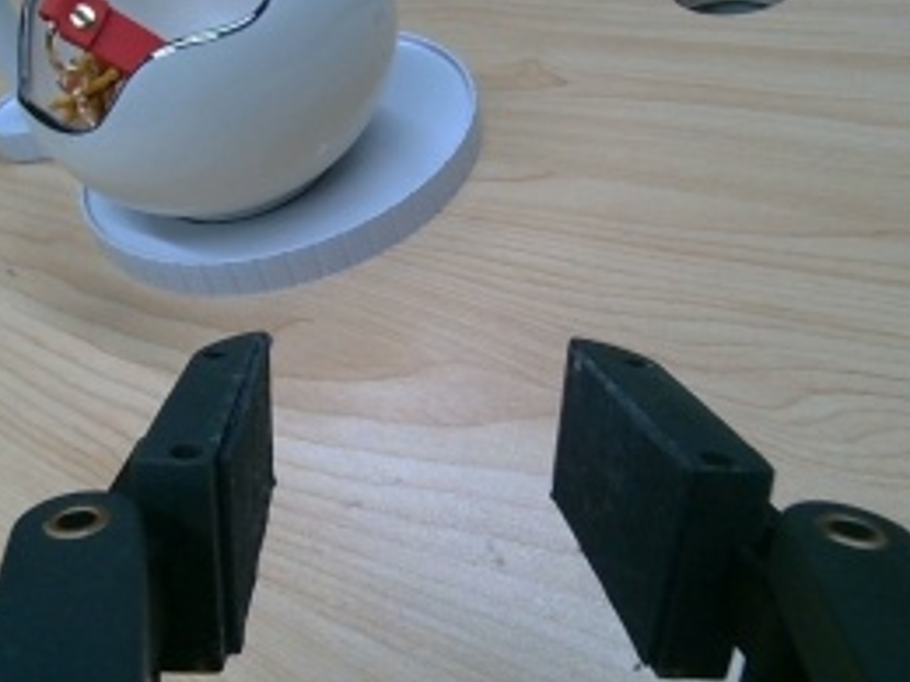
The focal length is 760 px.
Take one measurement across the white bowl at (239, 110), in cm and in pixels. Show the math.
Real size ≈ 12.3 cm
Opposite edges: (19, 85), (383, 85)
Size in pixels = 383 − 19 = 364 px
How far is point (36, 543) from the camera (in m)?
0.066
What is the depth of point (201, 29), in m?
0.297
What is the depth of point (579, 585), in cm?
17.9
